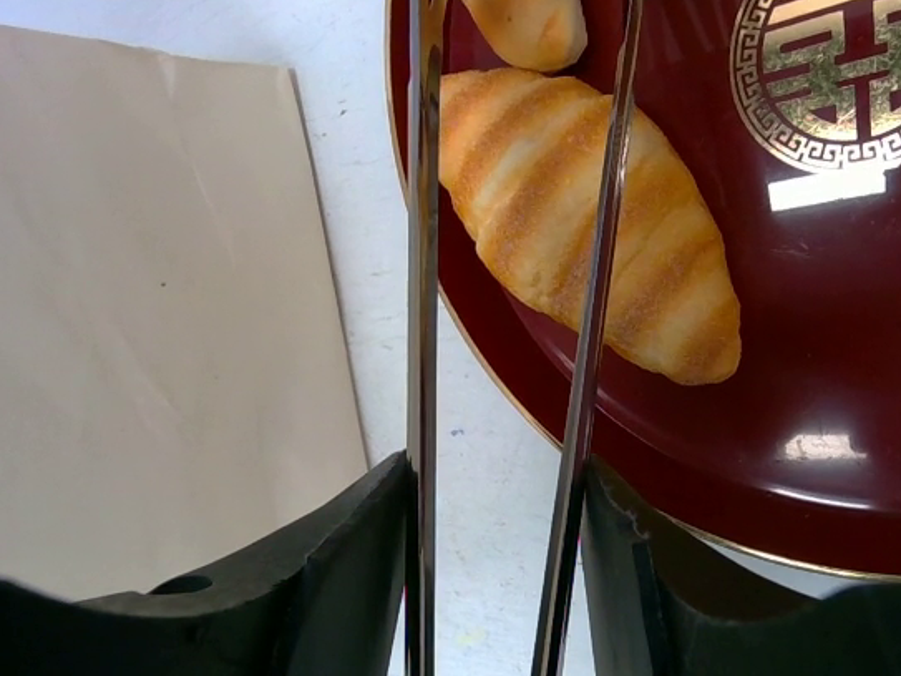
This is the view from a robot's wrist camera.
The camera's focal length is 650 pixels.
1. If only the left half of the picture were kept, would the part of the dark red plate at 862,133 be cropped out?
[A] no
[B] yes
B
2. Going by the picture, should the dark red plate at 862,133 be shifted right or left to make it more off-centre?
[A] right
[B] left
A
